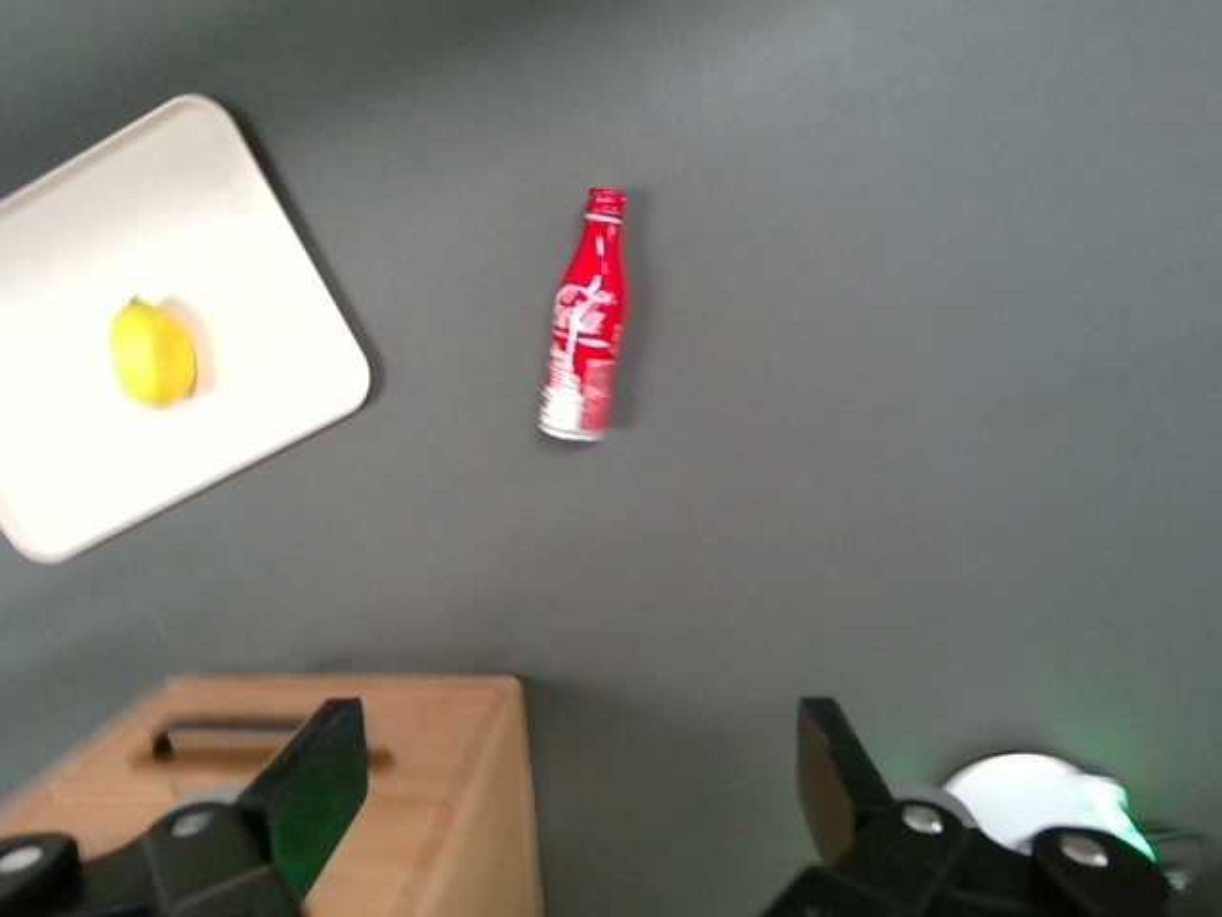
Input: How wide is the bottle from the gripper's point of view? In inches, please. Reply in plain English.
Output: Looks like 2.0 inches.
Input: How long does the bottle measure from end to end? In inches, please. Reply in plain English.
Output: I make the bottle about 7.4 inches.
